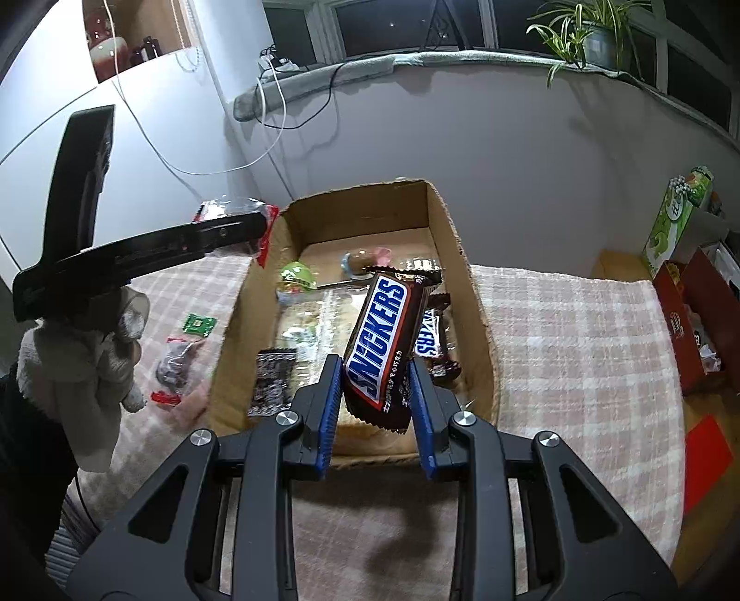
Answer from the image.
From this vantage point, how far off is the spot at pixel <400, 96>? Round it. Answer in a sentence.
The spot at pixel <400, 96> sits about 0.47 meters away.
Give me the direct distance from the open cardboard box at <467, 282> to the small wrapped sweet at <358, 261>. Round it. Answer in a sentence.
My estimate is 0.12 meters.
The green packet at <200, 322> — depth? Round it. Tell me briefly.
0.28 meters.
